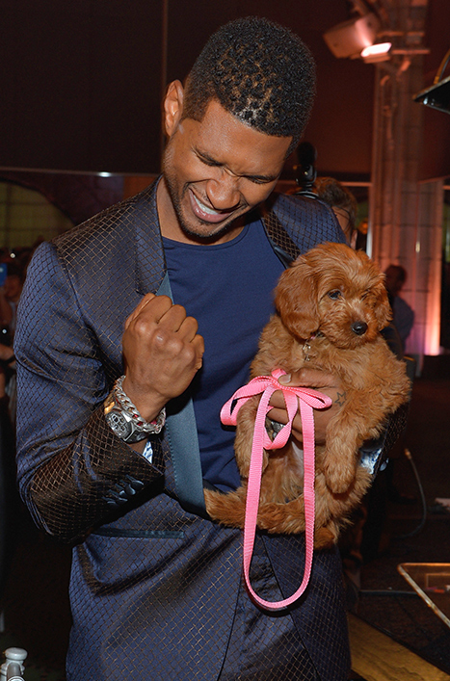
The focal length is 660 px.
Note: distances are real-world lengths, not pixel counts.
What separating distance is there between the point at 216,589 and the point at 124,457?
0.46 m

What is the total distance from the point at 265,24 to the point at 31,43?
10765 mm

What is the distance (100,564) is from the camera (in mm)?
1631

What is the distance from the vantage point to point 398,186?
15094mm

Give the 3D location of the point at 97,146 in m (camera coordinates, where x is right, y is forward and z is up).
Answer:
(-2.30, 11.95, 3.50)

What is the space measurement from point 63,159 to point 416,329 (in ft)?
29.1

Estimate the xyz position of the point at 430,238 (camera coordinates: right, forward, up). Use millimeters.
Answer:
(4895, 15750, 2436)

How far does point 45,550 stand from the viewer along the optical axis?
19.3ft

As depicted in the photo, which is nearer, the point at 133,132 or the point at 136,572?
the point at 136,572

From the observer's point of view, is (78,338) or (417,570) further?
(417,570)

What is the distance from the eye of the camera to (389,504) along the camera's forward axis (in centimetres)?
752

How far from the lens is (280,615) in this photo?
65.2 inches

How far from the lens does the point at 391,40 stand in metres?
14.1

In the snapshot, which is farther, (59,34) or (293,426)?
(59,34)

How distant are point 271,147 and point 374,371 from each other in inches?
39.9

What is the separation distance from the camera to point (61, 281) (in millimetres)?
1564

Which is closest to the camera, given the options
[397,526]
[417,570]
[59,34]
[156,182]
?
[156,182]

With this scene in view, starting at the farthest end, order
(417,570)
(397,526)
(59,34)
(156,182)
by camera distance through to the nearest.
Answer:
(59,34)
(397,526)
(417,570)
(156,182)

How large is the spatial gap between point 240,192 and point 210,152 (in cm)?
12

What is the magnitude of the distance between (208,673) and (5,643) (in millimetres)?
3387

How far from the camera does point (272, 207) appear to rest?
77.7 inches

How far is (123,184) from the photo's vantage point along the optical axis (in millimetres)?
12328

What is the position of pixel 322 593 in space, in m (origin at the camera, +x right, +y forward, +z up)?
(0.25, 1.72, -0.66)
